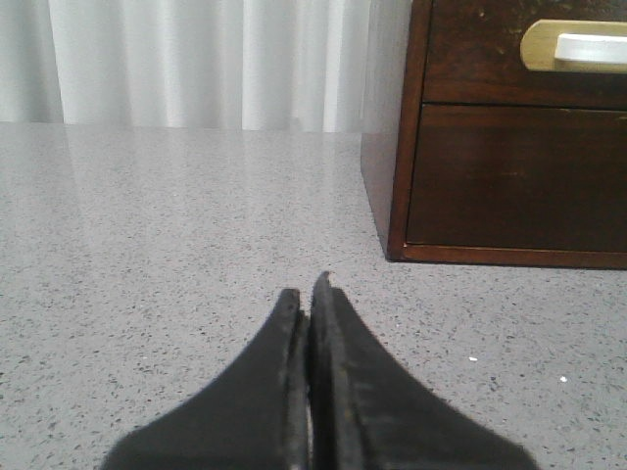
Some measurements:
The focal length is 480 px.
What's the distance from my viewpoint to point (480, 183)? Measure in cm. 32.5 cm
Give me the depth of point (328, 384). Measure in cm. 8.0 cm
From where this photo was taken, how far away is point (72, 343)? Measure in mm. 256 mm
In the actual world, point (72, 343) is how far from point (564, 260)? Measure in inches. 12.6 in
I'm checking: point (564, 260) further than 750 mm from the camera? no
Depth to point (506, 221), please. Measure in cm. 33.5 cm
